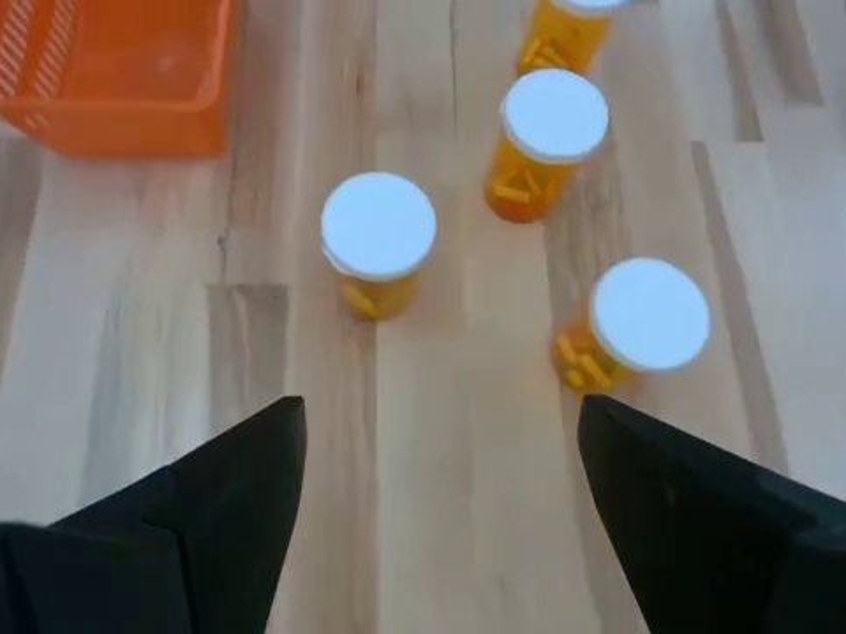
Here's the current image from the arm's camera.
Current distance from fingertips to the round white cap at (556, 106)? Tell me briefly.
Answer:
Roughly 18.4 centimetres.
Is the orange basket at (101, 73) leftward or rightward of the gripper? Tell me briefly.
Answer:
Left!
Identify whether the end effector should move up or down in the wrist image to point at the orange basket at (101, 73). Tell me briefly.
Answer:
Up in the wrist-cam view.
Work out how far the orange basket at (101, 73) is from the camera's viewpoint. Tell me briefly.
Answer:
Looks like 31.4 centimetres.
